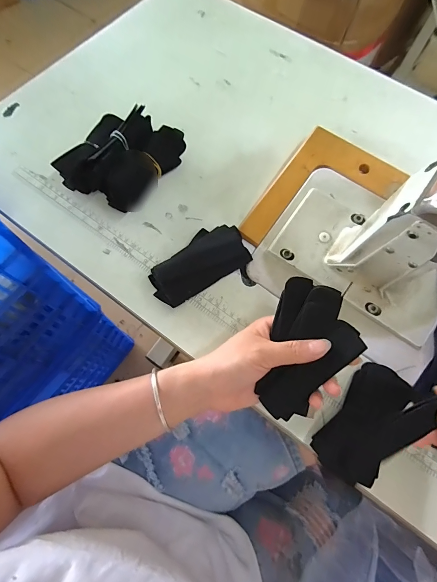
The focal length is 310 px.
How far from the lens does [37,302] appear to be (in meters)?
0.545

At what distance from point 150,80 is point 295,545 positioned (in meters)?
0.734

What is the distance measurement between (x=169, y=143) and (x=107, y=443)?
1.197 feet

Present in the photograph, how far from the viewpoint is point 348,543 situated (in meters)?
0.442

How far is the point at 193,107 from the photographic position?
461mm

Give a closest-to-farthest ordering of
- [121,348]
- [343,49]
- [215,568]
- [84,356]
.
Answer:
1. [215,568]
2. [84,356]
3. [121,348]
4. [343,49]

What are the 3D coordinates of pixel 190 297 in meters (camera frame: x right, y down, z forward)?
(-0.032, 0.008, 0.360)

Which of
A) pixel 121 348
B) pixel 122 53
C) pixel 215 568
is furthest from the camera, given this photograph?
pixel 121 348

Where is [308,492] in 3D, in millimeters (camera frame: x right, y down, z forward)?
(151, 335, 512)

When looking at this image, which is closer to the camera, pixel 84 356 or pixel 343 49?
pixel 84 356

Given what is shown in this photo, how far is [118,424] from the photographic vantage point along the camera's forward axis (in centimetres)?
28.6

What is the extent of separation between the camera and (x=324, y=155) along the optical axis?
40.1cm

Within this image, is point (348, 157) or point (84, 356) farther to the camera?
point (84, 356)

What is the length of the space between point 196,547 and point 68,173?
468 millimetres

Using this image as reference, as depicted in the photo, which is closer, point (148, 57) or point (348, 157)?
point (348, 157)

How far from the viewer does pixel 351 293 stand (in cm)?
34.9

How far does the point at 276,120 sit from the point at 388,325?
33.9 centimetres

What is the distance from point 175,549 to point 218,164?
465mm

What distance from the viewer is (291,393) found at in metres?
0.292

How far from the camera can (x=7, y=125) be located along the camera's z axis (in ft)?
1.454

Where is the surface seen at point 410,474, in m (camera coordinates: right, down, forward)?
(0.187, 0.178, 0.298)

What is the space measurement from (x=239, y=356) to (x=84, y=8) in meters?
2.202

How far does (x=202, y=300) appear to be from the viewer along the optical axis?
0.362 metres
